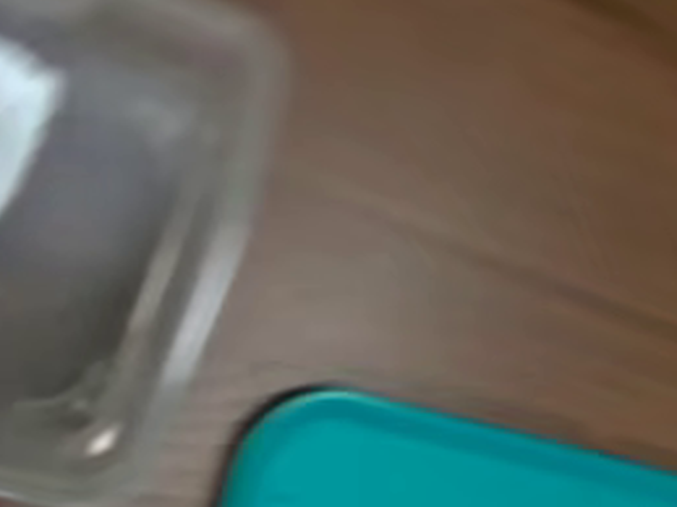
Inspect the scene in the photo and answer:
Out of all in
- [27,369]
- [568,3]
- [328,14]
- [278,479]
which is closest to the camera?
[27,369]

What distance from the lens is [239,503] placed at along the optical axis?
0.40m

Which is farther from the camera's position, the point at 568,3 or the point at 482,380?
the point at 568,3

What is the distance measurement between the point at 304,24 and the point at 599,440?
0.28 m

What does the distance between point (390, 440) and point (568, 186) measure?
0.564 ft

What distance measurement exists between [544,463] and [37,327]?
10.33 inches

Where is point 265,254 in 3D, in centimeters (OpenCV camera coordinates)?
(-3.5, 0.1, 41.7)

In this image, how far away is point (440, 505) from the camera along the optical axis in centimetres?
43.1

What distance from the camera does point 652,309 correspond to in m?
0.48

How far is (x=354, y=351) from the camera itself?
0.43 m

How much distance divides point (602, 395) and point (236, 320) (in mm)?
209

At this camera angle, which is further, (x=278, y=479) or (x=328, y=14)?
(x=328, y=14)

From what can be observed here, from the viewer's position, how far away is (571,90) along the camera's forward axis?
475 mm

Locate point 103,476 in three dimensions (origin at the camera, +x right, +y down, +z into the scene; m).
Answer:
(-0.104, 0.100, 0.387)

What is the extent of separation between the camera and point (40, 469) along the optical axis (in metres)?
0.38

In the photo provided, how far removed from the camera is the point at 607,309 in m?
0.47

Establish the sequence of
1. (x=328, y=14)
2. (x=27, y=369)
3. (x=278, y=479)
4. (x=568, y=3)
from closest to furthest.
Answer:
1. (x=27, y=369)
2. (x=278, y=479)
3. (x=328, y=14)
4. (x=568, y=3)

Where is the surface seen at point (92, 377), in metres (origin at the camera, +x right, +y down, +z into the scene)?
(-0.109, 0.055, 0.387)

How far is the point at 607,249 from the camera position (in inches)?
18.67

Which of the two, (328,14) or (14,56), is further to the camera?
(328,14)

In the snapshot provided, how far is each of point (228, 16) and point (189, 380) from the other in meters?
0.18

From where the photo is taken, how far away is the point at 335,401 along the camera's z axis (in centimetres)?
41.0

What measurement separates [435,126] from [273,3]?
104 mm
